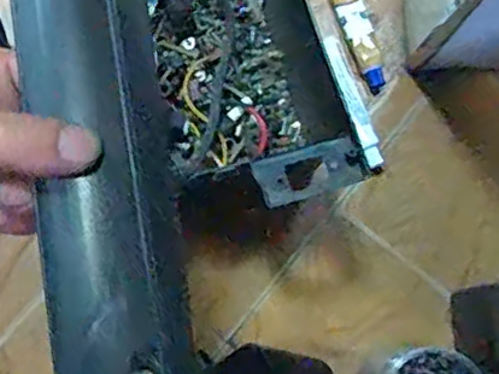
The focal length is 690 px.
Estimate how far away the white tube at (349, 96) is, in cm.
62.3
